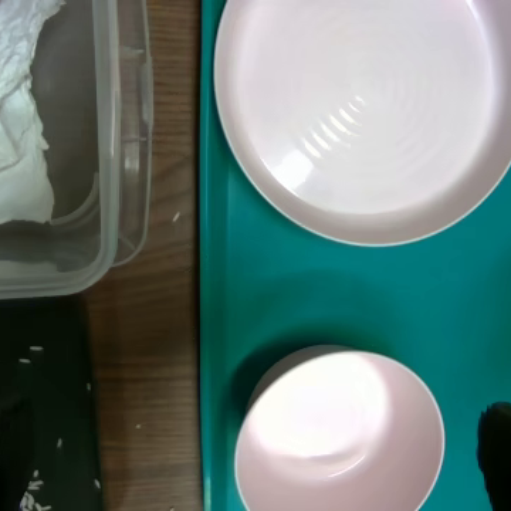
**Work out how far the teal tray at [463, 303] is from the camera's viewpoint. [inches] Just the number.**
12.0

**Which way, and how far, should the hand shift sideways to be centered on the teal tray, in inches?**
right by 5.3

